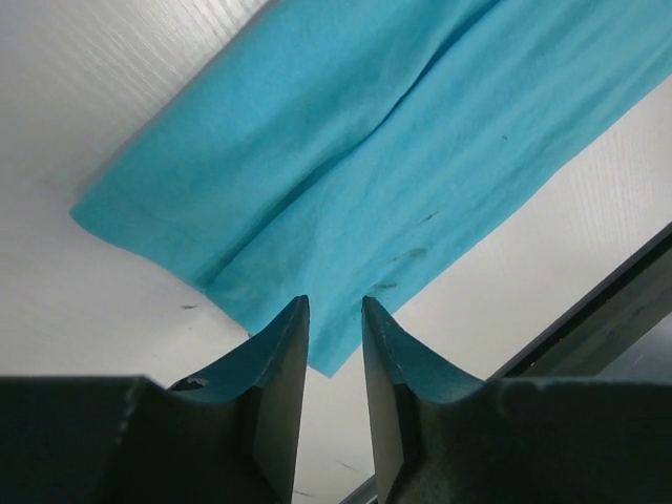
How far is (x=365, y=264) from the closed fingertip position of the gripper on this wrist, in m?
0.084

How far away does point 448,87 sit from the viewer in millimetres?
189

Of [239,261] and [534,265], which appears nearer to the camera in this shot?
[239,261]

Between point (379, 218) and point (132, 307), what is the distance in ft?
0.414

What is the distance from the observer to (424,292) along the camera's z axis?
268mm

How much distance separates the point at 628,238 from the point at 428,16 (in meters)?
0.291

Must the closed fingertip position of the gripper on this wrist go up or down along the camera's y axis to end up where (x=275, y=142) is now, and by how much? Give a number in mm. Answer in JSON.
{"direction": "up", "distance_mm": 65}

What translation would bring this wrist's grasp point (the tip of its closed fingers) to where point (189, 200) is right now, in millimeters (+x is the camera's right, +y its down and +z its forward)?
(-58, -41, 15)

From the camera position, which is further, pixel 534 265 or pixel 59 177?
pixel 534 265

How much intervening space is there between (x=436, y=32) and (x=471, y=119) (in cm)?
5.1

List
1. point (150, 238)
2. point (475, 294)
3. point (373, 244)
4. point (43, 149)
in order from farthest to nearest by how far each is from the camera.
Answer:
point (475, 294)
point (373, 244)
point (150, 238)
point (43, 149)

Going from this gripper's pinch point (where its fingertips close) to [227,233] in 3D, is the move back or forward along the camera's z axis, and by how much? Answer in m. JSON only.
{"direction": "forward", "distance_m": 0.033}

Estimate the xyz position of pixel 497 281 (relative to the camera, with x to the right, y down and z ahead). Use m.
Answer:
(0.115, 0.017, 0.297)

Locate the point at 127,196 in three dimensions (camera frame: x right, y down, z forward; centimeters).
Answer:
(-7.9, -2.3, 15.3)

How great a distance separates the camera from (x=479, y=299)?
299 mm

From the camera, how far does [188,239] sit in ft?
0.577

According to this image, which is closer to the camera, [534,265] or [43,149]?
[43,149]

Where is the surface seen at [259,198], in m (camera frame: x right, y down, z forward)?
(-0.034, -0.026, 0.180)

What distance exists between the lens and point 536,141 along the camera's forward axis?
0.235m

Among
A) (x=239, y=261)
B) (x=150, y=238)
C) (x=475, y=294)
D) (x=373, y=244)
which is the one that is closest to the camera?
(x=150, y=238)

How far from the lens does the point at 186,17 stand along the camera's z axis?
0.136m

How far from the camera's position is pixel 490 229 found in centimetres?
26.0

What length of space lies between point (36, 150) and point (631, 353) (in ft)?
1.962

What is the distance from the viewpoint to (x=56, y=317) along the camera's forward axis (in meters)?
0.172

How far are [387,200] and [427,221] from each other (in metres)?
0.033

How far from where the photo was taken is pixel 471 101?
0.656 ft

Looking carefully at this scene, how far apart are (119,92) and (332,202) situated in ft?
0.320
